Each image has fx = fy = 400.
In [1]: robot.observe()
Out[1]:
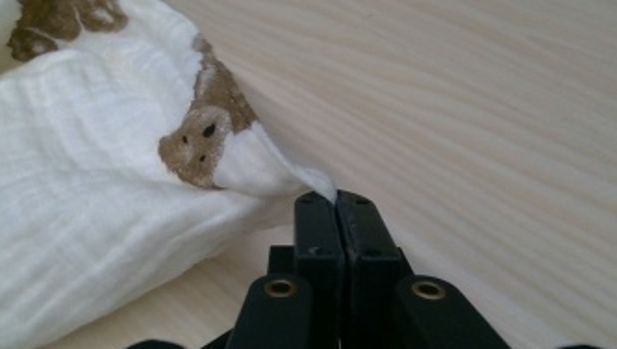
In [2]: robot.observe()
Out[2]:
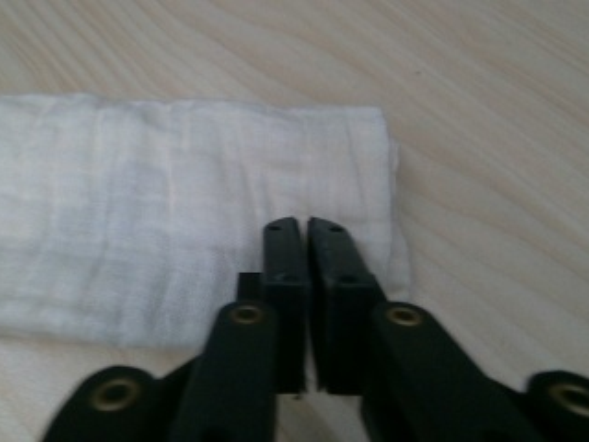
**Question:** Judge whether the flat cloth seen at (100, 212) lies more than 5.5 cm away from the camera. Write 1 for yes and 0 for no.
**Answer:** 1

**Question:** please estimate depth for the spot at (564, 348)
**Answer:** 11.9 cm

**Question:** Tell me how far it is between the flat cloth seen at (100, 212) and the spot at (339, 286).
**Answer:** 5.9 cm

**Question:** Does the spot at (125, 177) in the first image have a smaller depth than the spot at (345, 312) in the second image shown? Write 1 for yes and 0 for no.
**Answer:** 0

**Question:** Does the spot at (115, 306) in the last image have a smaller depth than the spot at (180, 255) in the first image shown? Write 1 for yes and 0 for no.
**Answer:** 1

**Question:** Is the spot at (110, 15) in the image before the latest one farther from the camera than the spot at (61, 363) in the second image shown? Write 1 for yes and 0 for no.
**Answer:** 1

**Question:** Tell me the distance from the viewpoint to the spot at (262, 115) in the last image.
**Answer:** 11.0 cm

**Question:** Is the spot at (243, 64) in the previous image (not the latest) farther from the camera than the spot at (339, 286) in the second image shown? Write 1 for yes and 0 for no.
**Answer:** 1

